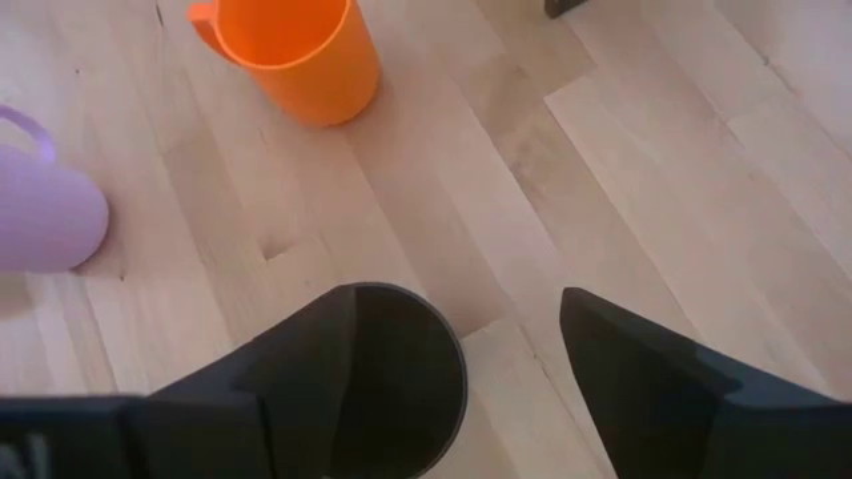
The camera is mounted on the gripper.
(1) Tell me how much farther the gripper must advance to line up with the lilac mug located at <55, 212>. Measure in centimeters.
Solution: 18.0
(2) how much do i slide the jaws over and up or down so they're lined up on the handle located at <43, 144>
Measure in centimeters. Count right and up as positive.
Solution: [-30.4, +0.9]
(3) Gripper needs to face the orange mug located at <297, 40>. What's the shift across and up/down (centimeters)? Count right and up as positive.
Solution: [-10.4, +8.1]
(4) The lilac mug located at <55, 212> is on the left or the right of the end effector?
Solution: left
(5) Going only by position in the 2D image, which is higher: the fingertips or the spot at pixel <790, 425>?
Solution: the fingertips
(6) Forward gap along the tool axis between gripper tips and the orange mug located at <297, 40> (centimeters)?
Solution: 24.5
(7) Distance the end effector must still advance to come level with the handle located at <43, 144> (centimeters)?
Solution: 23.5
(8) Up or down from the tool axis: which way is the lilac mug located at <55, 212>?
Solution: down
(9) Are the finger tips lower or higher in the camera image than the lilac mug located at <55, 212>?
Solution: lower
